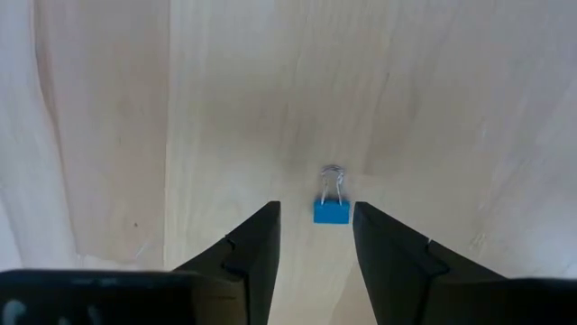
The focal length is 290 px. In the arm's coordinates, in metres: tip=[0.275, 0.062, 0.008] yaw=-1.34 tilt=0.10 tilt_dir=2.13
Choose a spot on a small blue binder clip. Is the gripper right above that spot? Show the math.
Small blue binder clip: pixel (331, 207)
Where the gripper would land: (318, 186)
Gap right in the image ~ 0.006 m
Gap up in the image ~ -0.009 m
Image right, in the arm's axes = (cos(yaw), sin(yaw)) = (cos(-1.34), sin(-1.34)) = (0.229, -0.973)
Image up, in the arm's axes = (-sin(yaw), cos(yaw)) = (0.973, 0.229)
Move = gap right * image right + gap up * image up = 0.006 * (0.229, -0.973) + (-0.009) * (0.973, 0.229) = (-0.007, -0.008) m
New position = tip + move = (0.275, 0.062) + (-0.007, -0.008) = (0.268, 0.054) m
Length of the move = sqrt((-0.007)**2 + (-0.008)**2) = 0.011 m
Lined up (within 0.02 m)? 0.011 < 0.02, so yes
